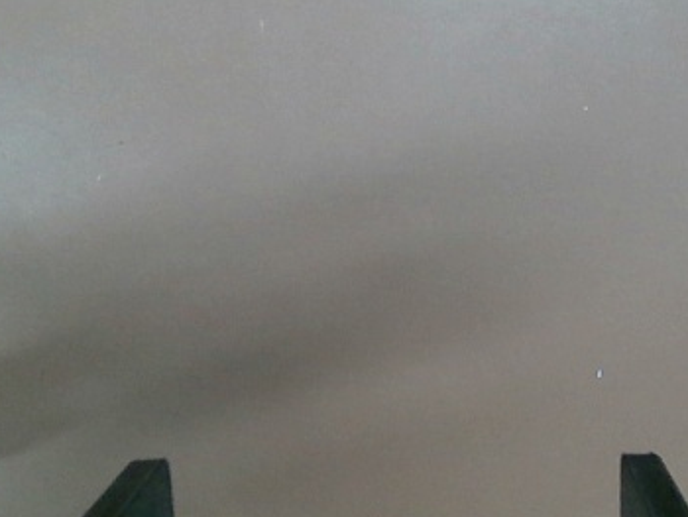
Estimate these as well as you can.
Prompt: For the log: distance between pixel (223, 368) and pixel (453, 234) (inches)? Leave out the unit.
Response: 9

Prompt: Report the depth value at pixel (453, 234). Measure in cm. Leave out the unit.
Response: 62

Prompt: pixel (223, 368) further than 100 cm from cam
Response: no

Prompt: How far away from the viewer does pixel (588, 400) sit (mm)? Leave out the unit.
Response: 637

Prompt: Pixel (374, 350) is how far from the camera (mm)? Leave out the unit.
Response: 656

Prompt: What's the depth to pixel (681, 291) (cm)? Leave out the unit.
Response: 60

